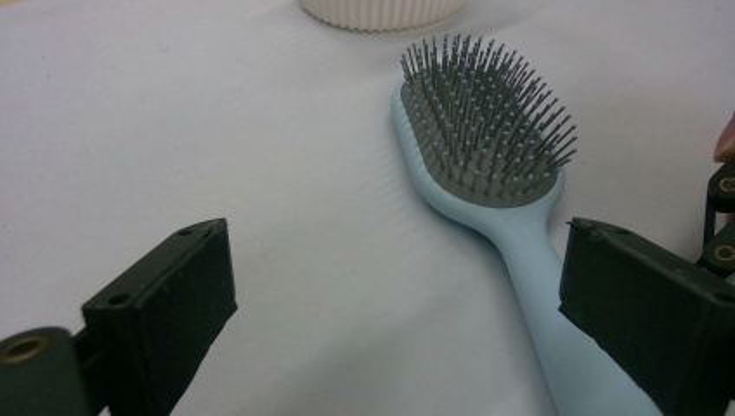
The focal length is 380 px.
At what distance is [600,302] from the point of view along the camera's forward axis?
0.080 metres

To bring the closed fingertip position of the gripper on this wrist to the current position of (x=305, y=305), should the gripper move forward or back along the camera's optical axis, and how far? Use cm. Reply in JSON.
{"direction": "forward", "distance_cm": 3.4}

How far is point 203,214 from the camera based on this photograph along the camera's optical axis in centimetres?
17.1

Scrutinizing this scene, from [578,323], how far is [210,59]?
0.256 meters

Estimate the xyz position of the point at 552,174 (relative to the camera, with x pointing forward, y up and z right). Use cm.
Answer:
(17.4, 1.6, 8.5)

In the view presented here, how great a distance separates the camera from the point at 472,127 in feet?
0.594

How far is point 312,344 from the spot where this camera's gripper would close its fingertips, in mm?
57

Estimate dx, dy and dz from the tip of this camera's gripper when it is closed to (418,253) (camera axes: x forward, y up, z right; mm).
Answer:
(52, -13, 13)

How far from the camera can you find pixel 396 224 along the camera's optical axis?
0.174 m

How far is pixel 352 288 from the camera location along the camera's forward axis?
0.153 m

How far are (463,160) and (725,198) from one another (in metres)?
0.091

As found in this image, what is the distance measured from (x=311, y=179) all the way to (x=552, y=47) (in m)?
0.225

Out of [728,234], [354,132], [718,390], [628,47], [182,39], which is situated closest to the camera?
[718,390]

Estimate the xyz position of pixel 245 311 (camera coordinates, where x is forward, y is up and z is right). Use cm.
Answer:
(14.4, -3.9, -4.7)

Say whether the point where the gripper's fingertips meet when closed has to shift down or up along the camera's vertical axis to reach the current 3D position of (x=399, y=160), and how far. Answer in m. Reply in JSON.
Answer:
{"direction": "up", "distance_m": 0.033}

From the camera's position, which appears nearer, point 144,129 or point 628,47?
point 144,129

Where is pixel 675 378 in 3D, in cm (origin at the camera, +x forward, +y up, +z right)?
(6.2, -2.8, 5.1)

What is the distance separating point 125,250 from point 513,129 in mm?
184

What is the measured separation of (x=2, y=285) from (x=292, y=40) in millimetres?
214

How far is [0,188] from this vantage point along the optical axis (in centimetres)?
17.2

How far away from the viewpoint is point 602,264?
80 millimetres

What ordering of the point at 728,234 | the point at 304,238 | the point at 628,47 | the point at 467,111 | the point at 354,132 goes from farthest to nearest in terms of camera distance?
the point at 628,47, the point at 354,132, the point at 467,111, the point at 304,238, the point at 728,234

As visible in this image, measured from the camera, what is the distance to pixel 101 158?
18.8 cm

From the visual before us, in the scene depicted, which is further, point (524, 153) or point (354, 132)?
point (354, 132)

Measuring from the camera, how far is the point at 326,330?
5.58 inches

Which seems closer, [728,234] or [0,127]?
[728,234]

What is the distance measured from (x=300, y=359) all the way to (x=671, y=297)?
0.111 m
